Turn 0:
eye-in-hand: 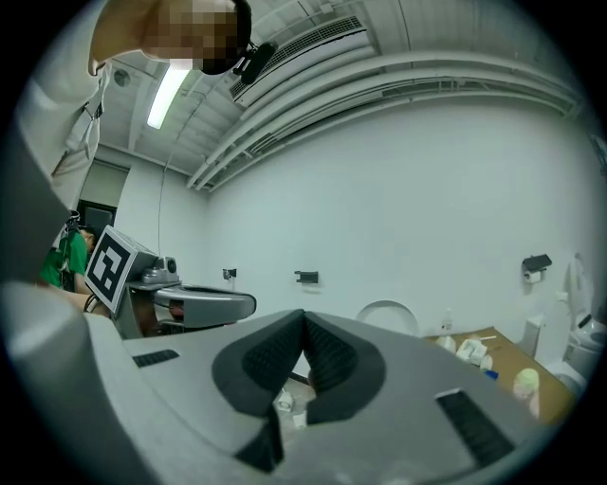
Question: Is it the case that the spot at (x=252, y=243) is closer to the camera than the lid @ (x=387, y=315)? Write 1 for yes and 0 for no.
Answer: 0

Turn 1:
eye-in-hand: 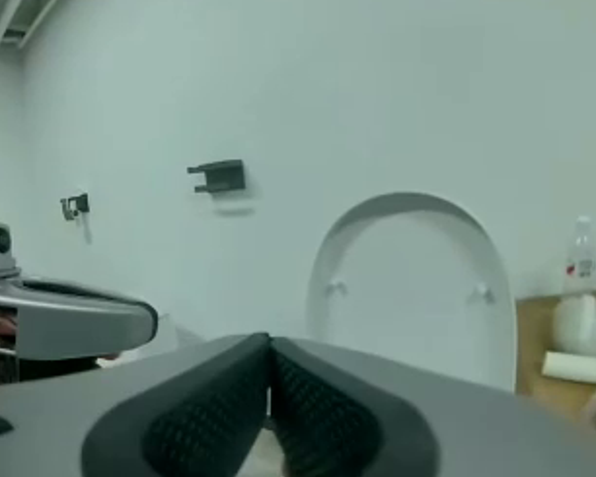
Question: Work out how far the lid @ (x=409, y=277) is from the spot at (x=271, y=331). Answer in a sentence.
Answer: I get 64.0 cm.

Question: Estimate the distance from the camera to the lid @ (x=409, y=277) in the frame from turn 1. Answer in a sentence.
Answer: The camera is 50.1 cm from the lid @ (x=409, y=277) in the frame from turn 1.

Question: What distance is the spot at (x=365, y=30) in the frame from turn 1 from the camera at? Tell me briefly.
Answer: Close to 64.6 cm.

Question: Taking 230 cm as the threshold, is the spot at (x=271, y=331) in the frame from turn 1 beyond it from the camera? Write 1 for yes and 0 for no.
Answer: 0

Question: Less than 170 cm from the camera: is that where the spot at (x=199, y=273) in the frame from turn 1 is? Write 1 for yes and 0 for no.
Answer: 1

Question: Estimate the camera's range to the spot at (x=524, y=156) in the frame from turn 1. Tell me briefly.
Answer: About 57.7 cm.

